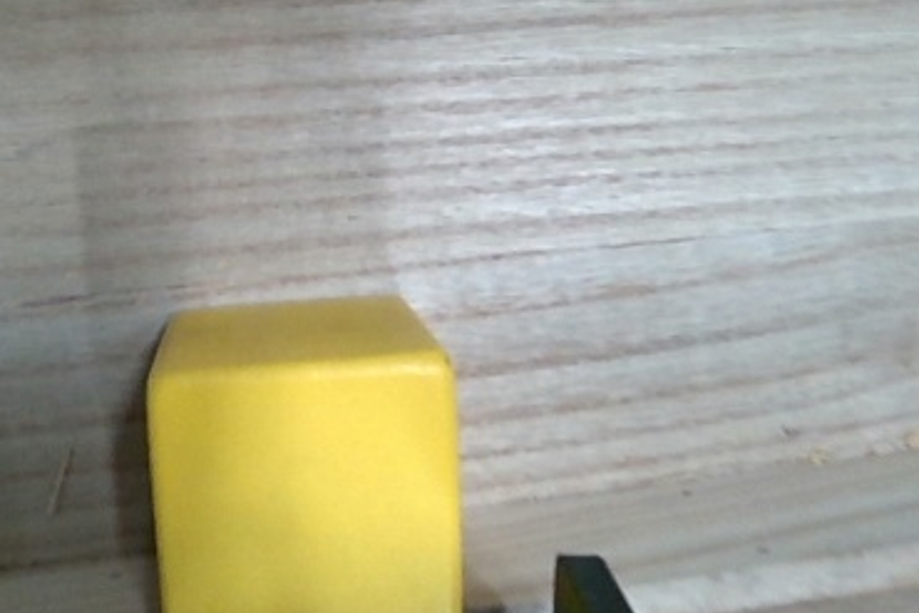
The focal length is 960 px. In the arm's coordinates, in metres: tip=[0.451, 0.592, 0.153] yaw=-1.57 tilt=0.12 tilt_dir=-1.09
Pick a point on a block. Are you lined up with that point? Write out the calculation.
Block: pixel (304, 470)
Where the gripper would land: (280, 579)
Gap right in the image ≈ 0.003 m
Gap up in the image ≈ 0.023 m
Image right, in the arm's axes = (cos(yaw), sin(yaw)) = (cos(-1.57), sin(-1.57)) = (0.001, -1.000)
Image up, in the arm's axes = (-sin(yaw), cos(yaw)) = (1.000, 0.001)
Move = gap right × image right + gap up × image up = 0.003 × (0.001, -1.000) + 0.023 × (1.000, 0.001) = (0.023, -0.003) m
New position = tip + move = (0.451, 0.592) + (0.023, -0.003) = (0.474, 0.589) m
Distance to move = √(0.023² + (-0.003)²) = 0.023 m
Lined up (within 0.02 m)? 0.023 ≥ 0.02, so no
